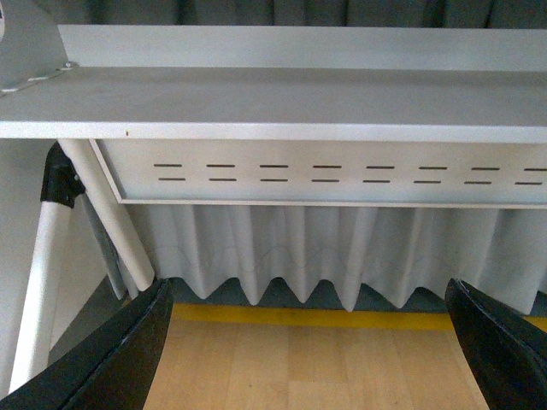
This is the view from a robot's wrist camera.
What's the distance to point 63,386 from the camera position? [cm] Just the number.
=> 6.2
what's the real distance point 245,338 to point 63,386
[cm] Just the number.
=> 76.5
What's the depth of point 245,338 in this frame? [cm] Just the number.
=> 78.0
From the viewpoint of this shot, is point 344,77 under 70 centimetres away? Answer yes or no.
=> yes
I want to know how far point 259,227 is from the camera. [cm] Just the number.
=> 72.9
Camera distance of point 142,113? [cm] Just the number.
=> 36.8
